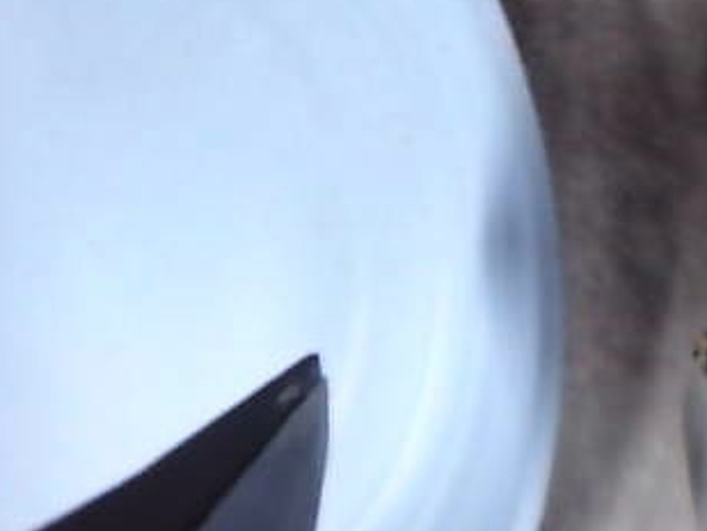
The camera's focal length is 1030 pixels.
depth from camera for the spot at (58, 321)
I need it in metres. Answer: 0.201 metres
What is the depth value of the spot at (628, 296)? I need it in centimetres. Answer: 14.8 centimetres
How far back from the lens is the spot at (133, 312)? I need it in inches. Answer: 7.5 inches
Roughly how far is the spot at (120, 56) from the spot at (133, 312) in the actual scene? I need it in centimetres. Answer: 4.5 centimetres
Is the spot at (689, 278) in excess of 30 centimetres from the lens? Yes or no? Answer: no
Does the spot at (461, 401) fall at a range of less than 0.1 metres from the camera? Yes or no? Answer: no
